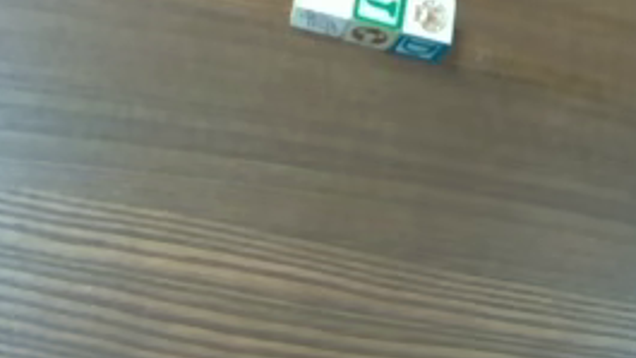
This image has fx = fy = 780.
hey which is further back, the surface at [454, 58] or the surface at [58, 330]
Answer:
the surface at [454, 58]
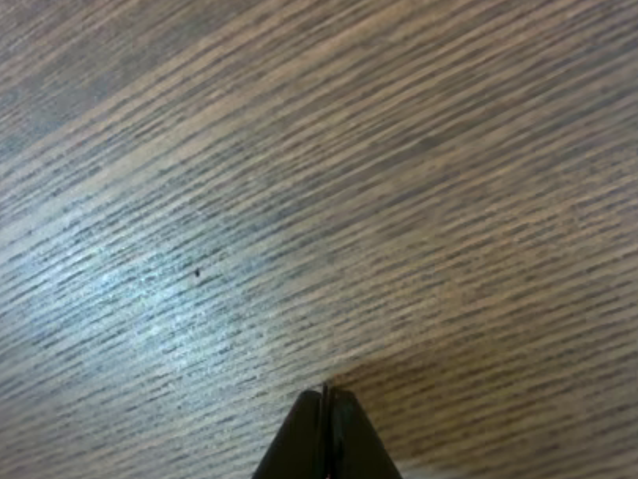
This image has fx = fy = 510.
hey which is further back, the surface at [411, 213] or the surface at [27, 287]
Answer:
the surface at [27, 287]
